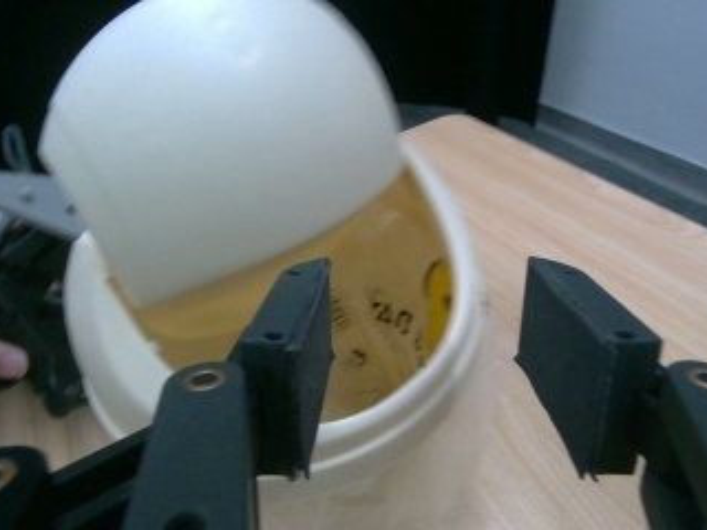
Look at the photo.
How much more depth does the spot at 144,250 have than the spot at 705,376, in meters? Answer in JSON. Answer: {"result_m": 0.054}
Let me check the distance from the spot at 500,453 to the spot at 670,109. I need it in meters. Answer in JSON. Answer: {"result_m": 1.499}
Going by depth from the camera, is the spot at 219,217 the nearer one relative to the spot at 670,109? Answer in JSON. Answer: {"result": true}
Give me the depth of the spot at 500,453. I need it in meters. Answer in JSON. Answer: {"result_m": 0.253}
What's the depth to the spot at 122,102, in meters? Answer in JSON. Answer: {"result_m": 0.110}
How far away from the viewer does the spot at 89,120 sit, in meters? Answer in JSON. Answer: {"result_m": 0.110}
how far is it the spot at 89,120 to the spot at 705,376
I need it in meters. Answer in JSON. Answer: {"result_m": 0.127}
